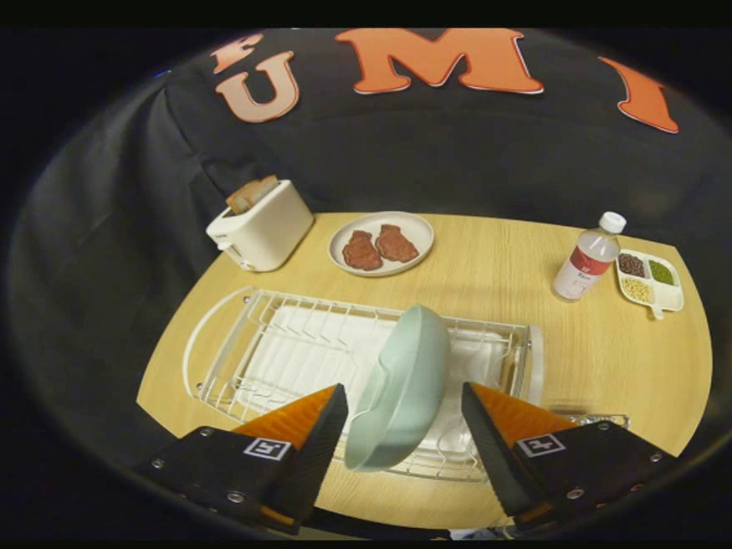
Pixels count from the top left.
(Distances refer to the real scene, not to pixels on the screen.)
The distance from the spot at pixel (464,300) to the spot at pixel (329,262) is 26.7 cm.
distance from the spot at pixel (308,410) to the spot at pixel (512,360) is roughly 29.6 cm
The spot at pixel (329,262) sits 52.6 cm from the camera.
